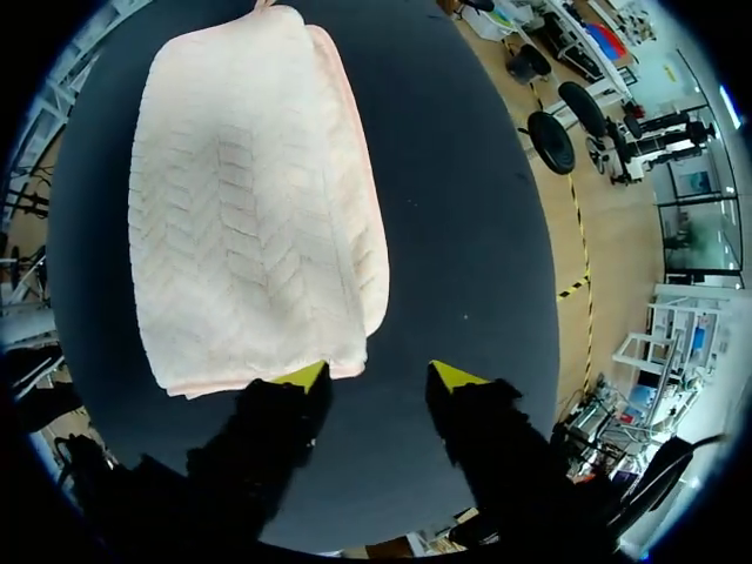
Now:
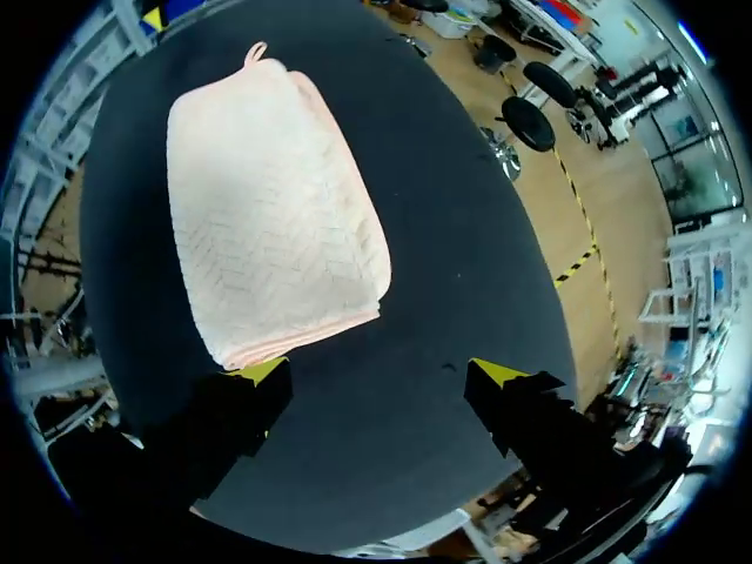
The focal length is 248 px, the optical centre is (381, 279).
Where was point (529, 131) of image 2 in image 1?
[551, 149]
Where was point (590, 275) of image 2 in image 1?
[576, 306]
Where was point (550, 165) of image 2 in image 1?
[561, 187]
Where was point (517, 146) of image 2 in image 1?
[534, 161]
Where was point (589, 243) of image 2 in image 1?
[582, 274]
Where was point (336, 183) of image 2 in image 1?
[337, 175]
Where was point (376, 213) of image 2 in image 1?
[382, 223]
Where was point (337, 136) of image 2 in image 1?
[351, 113]
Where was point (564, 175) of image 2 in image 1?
[572, 201]
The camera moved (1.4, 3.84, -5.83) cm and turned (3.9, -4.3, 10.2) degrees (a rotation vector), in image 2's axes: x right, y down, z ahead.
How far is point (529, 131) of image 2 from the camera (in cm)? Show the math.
Match in image 1: (551, 149)
Lens distortion: too large to triangulate
Estimated depth ≈ 76.2 cm
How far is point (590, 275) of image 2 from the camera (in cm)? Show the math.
Match in image 1: (576, 306)
Lens distortion: too large to triangulate
Estimated depth ≈ 115.2 cm
